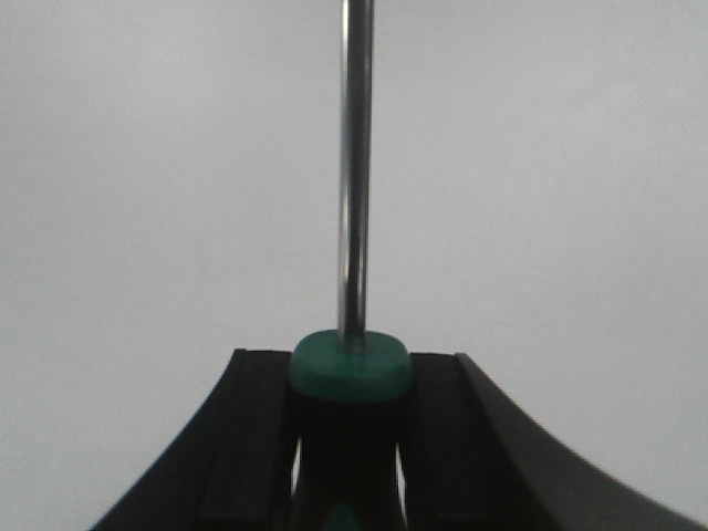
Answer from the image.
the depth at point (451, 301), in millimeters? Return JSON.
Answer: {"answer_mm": 278}
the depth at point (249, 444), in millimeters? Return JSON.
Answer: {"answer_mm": 84}
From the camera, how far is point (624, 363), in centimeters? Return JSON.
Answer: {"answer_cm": 26.7}
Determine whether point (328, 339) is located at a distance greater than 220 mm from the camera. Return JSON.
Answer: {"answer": false}
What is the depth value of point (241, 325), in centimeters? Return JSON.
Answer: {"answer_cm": 28.5}
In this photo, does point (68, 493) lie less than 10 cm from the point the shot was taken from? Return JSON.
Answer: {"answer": false}
